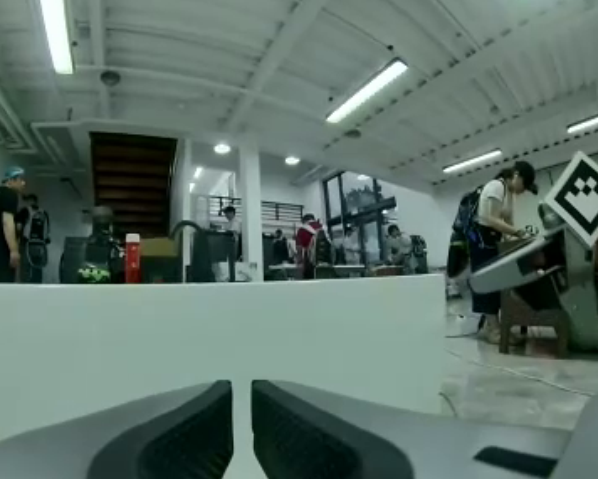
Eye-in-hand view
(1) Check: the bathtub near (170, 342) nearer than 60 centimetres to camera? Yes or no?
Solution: yes
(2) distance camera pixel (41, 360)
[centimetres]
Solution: It's roughly 22.9 centimetres from the lens.
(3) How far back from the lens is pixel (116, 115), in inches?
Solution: 102.2 inches or so.
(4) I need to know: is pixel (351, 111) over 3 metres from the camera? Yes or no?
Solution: yes
